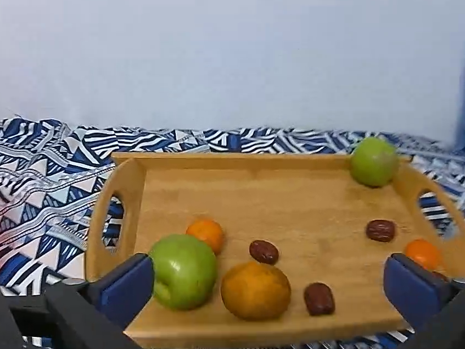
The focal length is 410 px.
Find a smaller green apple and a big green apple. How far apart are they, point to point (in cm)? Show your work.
Smaller green apple: pixel (373, 160), depth ≈ 46.5 cm
Big green apple: pixel (184, 262), depth ≈ 28.4 cm
Gap across the image ≈ 19.4 cm
Depth gap = 46.5 - 28.4 = 18.1 cm
Straight-line distance = sqrt(gap across the image^2 + depth gap^2) = sqrt(19.4^2 + 18.1^2) = 26.5 cm
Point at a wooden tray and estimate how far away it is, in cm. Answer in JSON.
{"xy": [300, 202], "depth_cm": 44.6}
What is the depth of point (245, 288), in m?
0.28
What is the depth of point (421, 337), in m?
0.07
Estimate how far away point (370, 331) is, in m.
0.30
